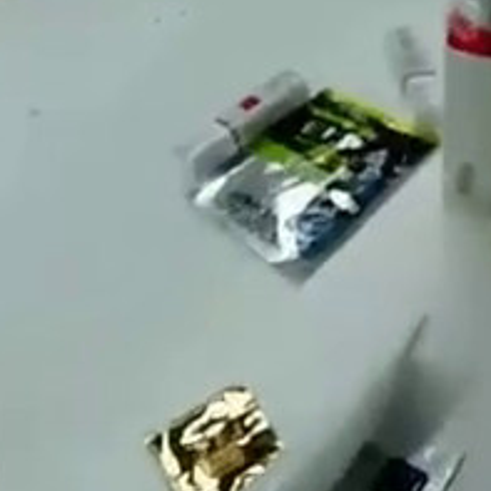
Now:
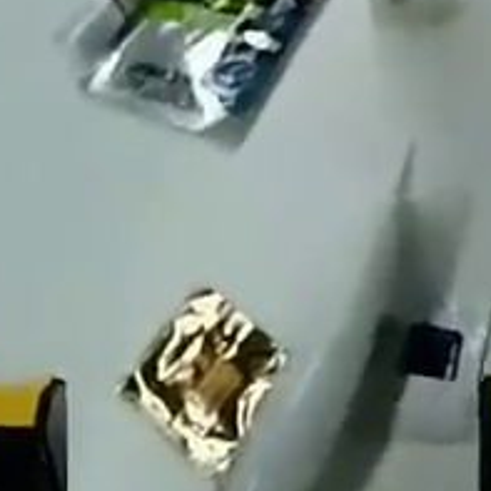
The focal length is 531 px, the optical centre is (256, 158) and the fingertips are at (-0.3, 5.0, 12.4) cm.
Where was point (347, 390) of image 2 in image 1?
[322, 488]
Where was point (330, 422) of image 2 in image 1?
out of view
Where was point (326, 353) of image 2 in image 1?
[312, 455]
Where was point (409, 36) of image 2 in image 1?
[468, 222]
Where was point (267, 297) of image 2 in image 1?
[285, 406]
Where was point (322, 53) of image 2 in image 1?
[392, 223]
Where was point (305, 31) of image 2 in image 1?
[382, 200]
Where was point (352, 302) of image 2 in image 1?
[345, 424]
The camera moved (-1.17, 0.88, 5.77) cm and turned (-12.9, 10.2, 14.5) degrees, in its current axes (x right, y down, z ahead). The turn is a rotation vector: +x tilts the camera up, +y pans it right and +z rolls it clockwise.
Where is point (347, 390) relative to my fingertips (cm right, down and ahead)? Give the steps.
Match in image 1: (322, 488)
Lens distortion: too large to triangulate
Estimated depth ≈ 16.7 cm
Right of the camera ≈ 3.1 cm
Down from the camera ≈ 7.9 cm
From the fingertips = (right, down, depth) − fingertips = (3.1, 7.9, 16.7) − (-0.3, 5.0, 12.4) = (3.4, 2.9, 4.3) cm
If I closed now, would that point be between the fingertips? no
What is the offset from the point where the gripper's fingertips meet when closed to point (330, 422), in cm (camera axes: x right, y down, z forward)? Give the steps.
Match in image 1: out of view, so can't triangulate
Estimated depth ≈ 16.0 cm
Right of the camera ≈ 2.5 cm
Down from the camera ≈ 8.8 cm
From the fingertips = (right, down, depth) − fingertips = (2.5, 8.8, 16.0) − (-0.3, 5.0, 12.4) = (2.8, 3.8, 3.6) cm
If I closed now, would that point be between the fingertips? no
